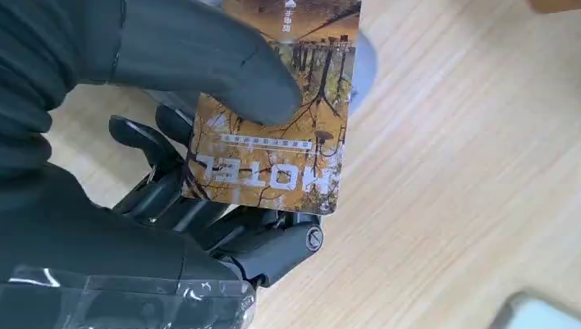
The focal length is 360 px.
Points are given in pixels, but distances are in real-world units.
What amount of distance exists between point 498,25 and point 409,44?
0.059 meters

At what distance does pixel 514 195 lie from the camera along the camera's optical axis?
0.241 meters

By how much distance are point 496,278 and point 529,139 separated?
0.103 m

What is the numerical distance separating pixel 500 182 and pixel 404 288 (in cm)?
9.5

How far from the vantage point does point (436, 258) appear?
9.36 inches

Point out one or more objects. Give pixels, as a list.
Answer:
- grey sensor [359,62]
- card [273,162]

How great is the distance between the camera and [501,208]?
9.48 inches

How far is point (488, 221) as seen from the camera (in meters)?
0.241

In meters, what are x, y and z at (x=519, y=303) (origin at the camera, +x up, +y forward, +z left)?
(-0.103, 0.260, -0.170)

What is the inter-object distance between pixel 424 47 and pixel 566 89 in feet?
0.368

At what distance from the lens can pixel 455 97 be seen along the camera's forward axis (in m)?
0.210

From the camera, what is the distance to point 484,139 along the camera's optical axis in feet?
0.730

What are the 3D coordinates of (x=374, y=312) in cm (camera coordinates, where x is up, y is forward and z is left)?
(-9.8, 23.6, -5.6)

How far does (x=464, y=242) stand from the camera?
0.240 m

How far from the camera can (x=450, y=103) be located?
21.0 cm
